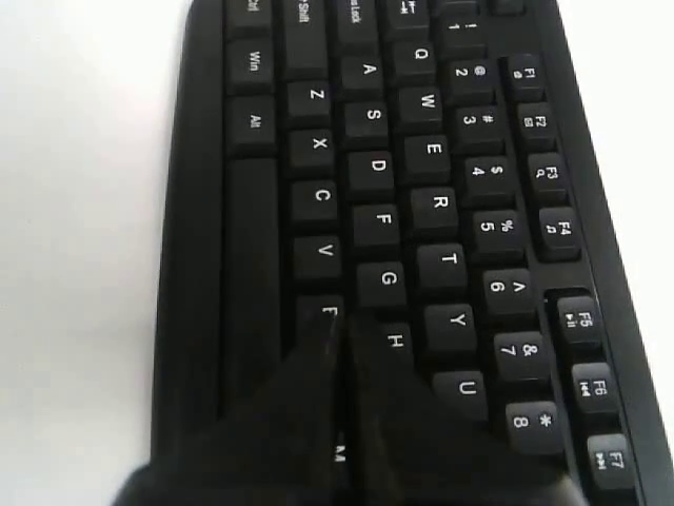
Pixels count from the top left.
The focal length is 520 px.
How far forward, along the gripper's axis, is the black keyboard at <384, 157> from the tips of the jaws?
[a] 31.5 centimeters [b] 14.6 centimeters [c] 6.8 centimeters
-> c
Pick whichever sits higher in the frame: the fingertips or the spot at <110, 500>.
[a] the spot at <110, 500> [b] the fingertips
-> b
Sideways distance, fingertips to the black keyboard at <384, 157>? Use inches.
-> right: 0.6 inches
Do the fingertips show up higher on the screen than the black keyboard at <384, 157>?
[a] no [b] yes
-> a
